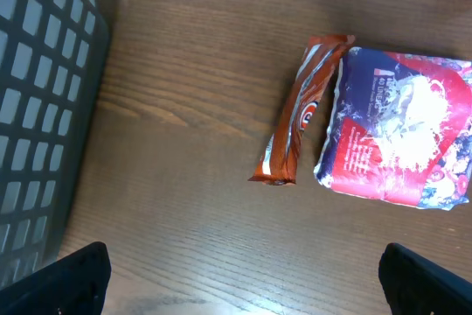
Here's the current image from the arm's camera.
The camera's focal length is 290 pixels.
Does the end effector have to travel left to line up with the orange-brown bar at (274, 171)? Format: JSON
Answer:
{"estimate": false}
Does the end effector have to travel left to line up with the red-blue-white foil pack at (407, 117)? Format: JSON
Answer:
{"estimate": false}
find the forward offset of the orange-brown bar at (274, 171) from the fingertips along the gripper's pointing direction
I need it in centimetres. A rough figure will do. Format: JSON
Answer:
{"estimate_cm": 16}
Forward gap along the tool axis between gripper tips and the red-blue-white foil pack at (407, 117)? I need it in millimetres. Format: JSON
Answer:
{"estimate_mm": 161}
